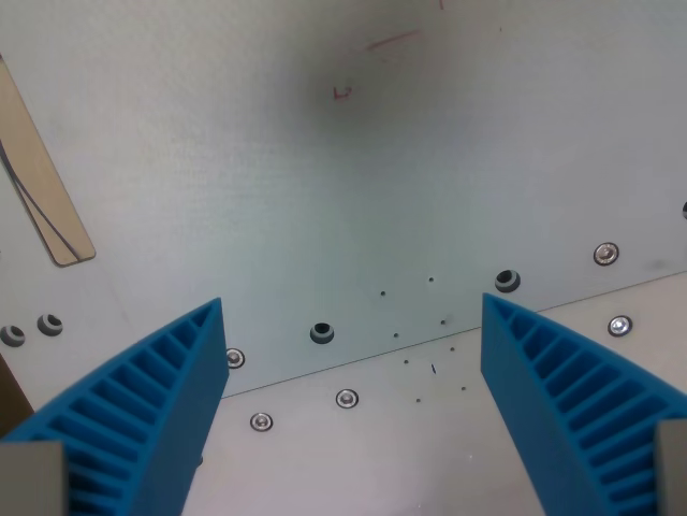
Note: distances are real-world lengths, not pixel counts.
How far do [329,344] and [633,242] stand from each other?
176 mm

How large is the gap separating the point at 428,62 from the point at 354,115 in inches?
1.69

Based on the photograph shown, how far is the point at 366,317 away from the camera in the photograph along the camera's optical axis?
368 millimetres

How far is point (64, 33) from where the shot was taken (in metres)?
0.301

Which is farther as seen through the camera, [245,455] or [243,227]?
[245,455]

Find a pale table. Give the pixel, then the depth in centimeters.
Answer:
(353,194), 33.7 centimeters

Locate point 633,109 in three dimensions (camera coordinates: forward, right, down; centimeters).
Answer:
(32.2, 14.1, -7.6)

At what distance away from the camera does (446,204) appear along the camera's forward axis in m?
0.341

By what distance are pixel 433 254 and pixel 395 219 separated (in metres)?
0.029

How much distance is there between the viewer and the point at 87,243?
34.4cm

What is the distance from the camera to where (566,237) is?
349mm

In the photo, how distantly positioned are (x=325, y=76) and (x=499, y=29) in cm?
8.4

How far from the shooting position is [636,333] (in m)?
0.375

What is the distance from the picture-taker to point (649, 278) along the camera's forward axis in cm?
36.0

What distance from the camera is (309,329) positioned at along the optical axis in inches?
14.57

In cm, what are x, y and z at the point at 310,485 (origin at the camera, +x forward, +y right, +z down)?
(41.6, -2.3, 14.1)
